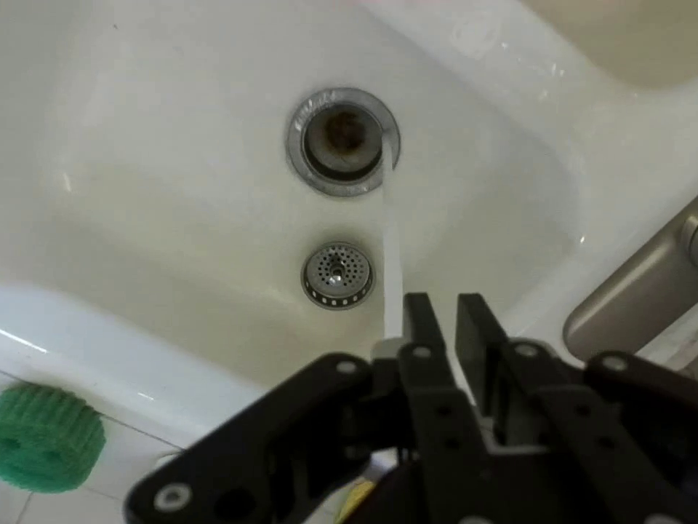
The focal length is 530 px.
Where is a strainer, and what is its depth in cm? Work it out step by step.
Position in the image: (337, 270)
Endpoints: (302, 272), (374, 278)
Span in the image = sqrt((374 - 302)^2 + (278 - 272)^2) = 72 px
Actual span: about 8.3 cm
Distance from the camera = focal length * actual span / span in the image = 530 * 8.3 / 72 = 61.1 cm
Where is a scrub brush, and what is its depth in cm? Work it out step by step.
Position in the image: (38, 437)
Endpoints: (13, 486), (64, 390)
Span in the image = sqrt((64 - 13)^2 + (486 - 390)^2) = 109 px
Actual span: about 9.7 cm
Distance from the camera = focal length * actual span / span in the image = 530 * 9.7 / 109 = 47.2 cm
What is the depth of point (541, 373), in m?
0.118
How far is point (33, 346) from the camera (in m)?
0.458
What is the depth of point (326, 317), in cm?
63.5
